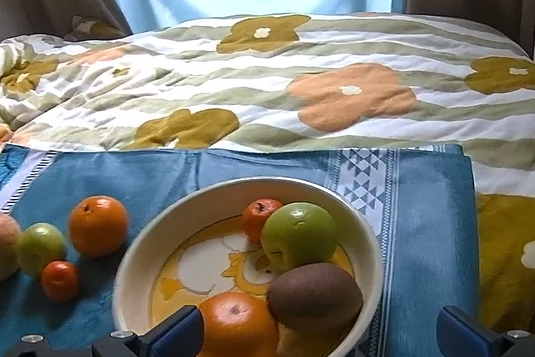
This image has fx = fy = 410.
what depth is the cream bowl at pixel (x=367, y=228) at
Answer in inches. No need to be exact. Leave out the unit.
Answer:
12
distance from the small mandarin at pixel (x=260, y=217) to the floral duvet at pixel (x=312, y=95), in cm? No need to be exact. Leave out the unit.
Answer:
62
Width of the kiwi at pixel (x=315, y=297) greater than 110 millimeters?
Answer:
no
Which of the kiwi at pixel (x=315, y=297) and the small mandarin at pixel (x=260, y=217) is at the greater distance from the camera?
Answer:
small mandarin
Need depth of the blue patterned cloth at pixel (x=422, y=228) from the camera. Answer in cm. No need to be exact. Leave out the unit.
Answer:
34
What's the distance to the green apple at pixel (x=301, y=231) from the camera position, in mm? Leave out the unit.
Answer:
289
